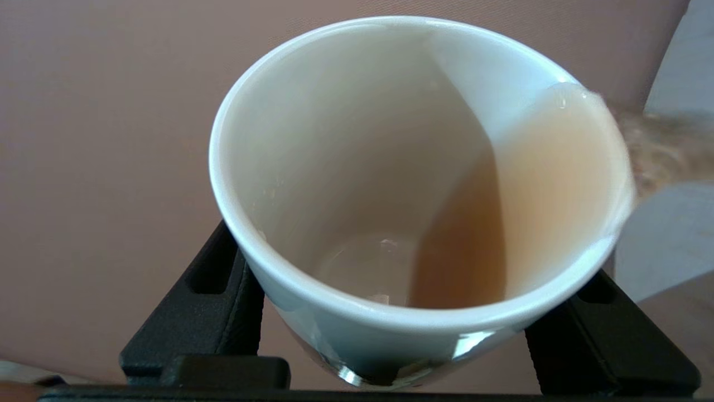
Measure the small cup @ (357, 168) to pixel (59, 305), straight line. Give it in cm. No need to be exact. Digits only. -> 39
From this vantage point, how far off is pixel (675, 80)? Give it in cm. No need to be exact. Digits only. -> 25
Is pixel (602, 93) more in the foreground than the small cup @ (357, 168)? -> no
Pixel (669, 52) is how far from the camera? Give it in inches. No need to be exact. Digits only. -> 10
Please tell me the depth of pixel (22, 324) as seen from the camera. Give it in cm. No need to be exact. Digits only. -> 37
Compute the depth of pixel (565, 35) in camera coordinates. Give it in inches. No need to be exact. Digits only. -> 10
